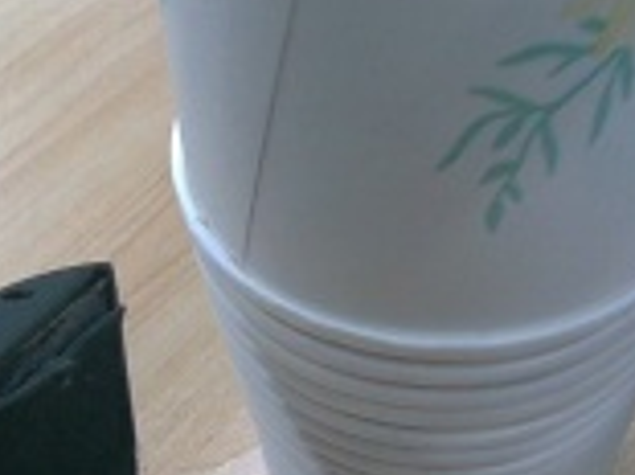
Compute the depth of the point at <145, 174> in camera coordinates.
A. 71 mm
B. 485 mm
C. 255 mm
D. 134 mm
C.
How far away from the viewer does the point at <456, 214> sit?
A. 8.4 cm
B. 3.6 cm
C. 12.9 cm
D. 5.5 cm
A.
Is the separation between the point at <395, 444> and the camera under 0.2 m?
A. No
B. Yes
B.
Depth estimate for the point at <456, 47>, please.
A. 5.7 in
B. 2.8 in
B.
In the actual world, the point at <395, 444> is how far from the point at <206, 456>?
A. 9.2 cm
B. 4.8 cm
A.
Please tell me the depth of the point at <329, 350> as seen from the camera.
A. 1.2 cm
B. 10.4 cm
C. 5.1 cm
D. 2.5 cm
B.
